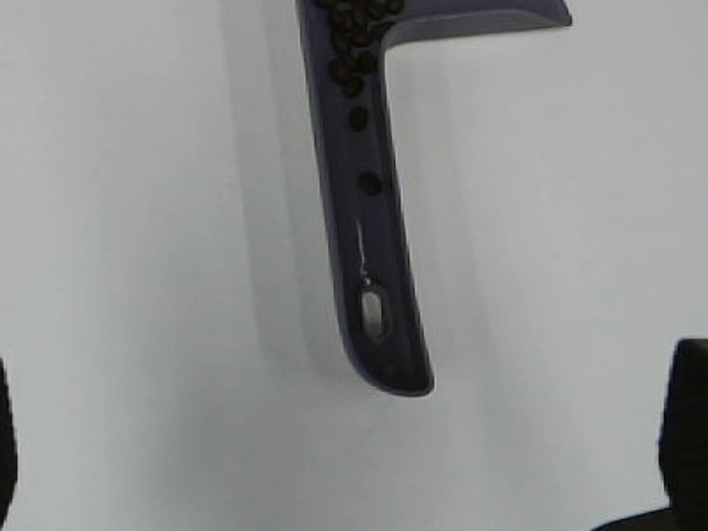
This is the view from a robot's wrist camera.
Depth of the spot at pixel (x=209, y=34) from the viewer? -> 37.2 cm
What distance is there between the spot at pixel (x=458, y=231) and the dustpan handle located at (x=384, y=272)? -> 3.8 cm
How far away does the dustpan handle located at (x=384, y=272) sit from the point where this was shot? -> 35.9 cm
how far away is the spot at pixel (x=458, y=231) from the camera in this shot -> 37.2 cm
distance camera the spot at pixel (x=25, y=164) -> 35.6 cm
Distance of the spot at pixel (x=209, y=34) relative to the spot at pixel (x=25, y=164)? -> 9.5 cm
What's the camera's distance to the spot at pixel (x=364, y=385)? -> 35.7 cm
Determine the distance from the spot at pixel (x=228, y=20) to the spot at pixel (x=442, y=284). -> 14.8 cm
